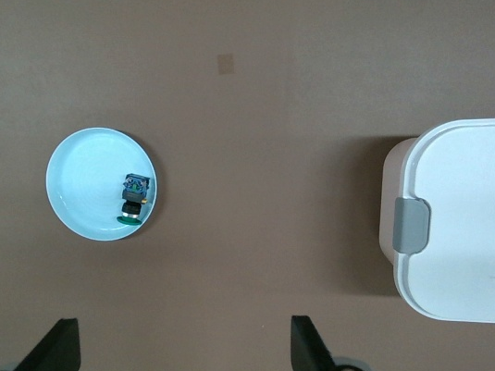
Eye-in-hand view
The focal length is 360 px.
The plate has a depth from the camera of 23 inches.
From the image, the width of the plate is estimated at 7 inches.
